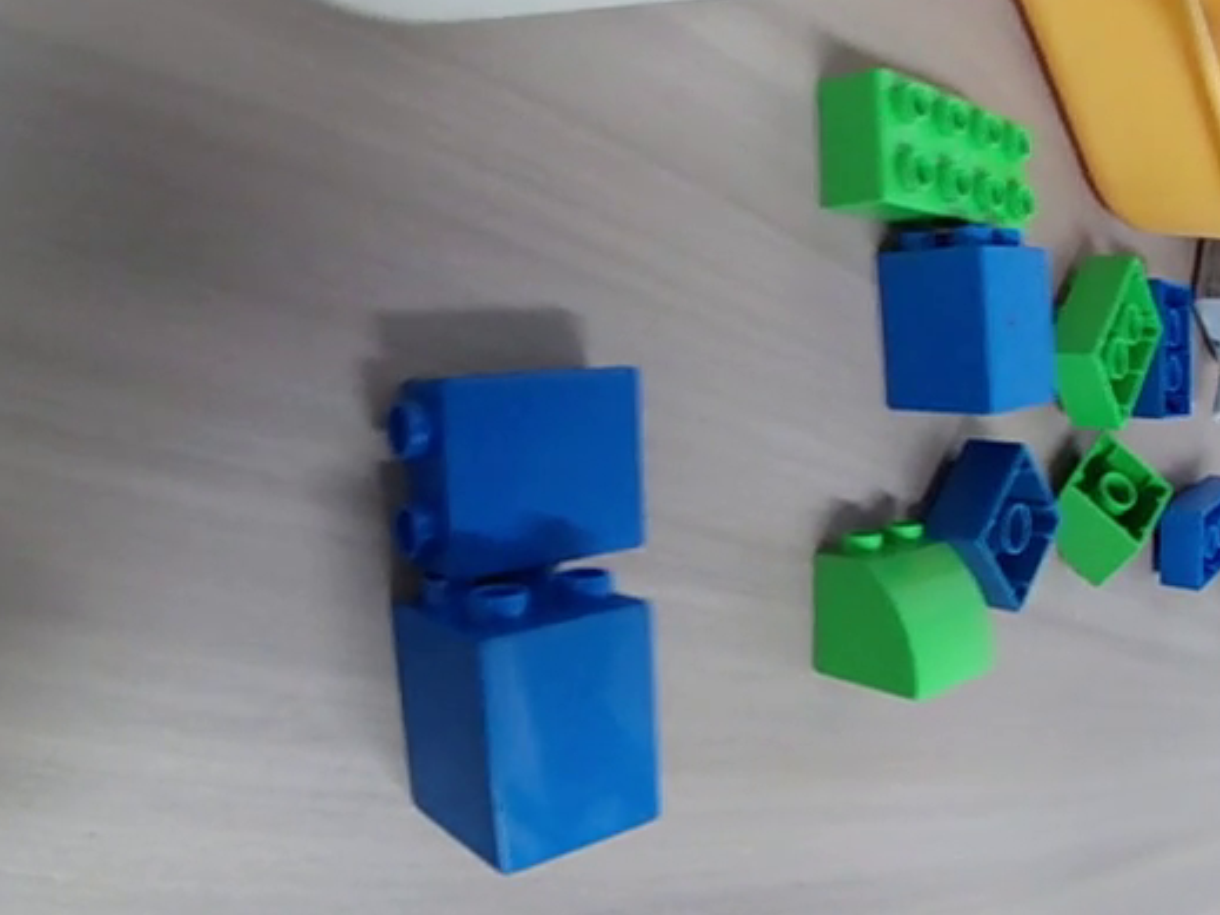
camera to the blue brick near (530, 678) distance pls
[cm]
Maybe 14.6 centimeters.
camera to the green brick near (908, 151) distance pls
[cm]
Maybe 20.0 centimeters.
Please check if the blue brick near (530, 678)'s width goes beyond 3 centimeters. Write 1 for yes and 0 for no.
1
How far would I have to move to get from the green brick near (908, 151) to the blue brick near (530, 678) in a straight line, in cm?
I get 14.3 centimeters.
